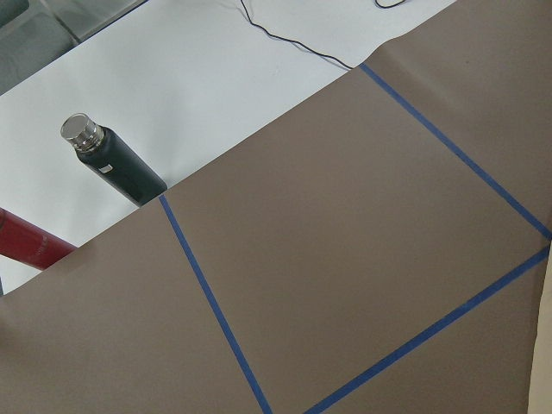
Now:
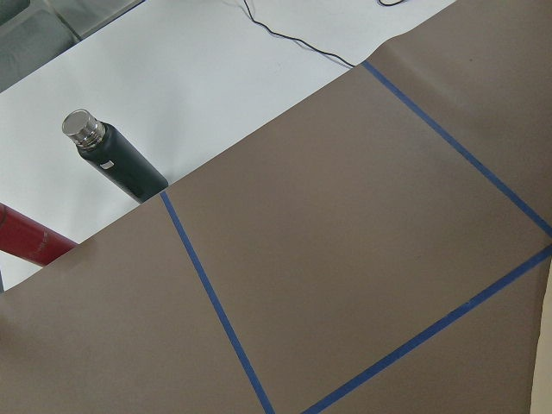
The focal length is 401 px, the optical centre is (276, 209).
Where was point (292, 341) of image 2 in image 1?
[291, 343]
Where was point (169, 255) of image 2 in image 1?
[168, 258]
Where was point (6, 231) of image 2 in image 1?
[6, 235]
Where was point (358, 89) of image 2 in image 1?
[355, 91]
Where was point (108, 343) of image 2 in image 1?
[107, 346]
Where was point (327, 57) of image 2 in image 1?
[325, 59]
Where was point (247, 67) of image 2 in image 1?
[246, 70]
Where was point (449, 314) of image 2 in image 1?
[447, 316]
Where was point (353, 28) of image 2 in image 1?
[350, 30]
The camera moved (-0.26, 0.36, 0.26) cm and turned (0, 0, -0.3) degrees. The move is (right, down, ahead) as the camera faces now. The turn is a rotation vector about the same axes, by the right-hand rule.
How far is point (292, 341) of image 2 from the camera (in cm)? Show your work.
In image 1: (291, 343)
Lens distortion: small
Corrected for the turn = (291, 343) rotated by (0, 0, 0.3) degrees = (290, 343)
Shift in x = 290 − 292 = -2 px, too small to triangulate
Depth by eye ≈ 50.8 cm
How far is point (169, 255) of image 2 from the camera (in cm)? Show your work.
In image 1: (168, 258)
Lens distortion: small
Corrected for the turn = (168, 258) rotated by (0, 0, 0.3) degrees = (168, 257)
Shift in y = 257 − 255 = 2 px, too small to triangulate
Depth by eye ≈ 60.8 cm
